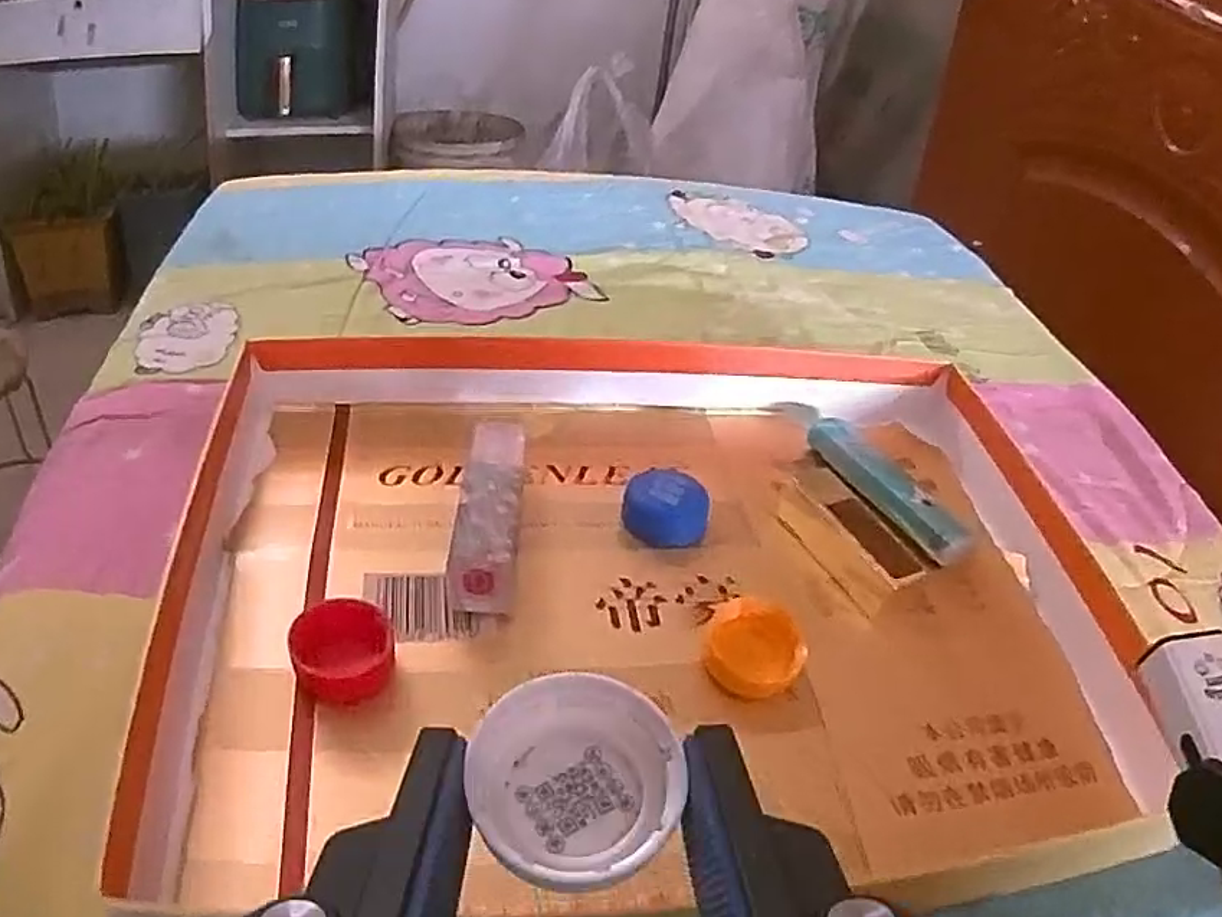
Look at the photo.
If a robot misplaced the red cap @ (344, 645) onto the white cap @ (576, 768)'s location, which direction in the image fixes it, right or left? left
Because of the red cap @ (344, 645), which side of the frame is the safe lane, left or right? right
